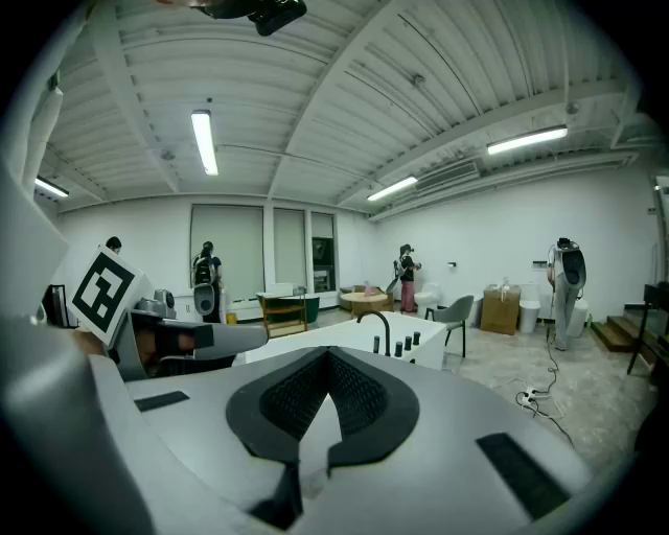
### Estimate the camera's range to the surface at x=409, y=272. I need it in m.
3.333 m

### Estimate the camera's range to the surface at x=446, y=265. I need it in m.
3.049 m

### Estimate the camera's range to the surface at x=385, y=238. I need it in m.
4.514 m

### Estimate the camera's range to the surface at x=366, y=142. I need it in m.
1.891 m

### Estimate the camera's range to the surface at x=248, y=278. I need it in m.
3.087 m

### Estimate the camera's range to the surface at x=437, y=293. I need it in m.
2.967 m

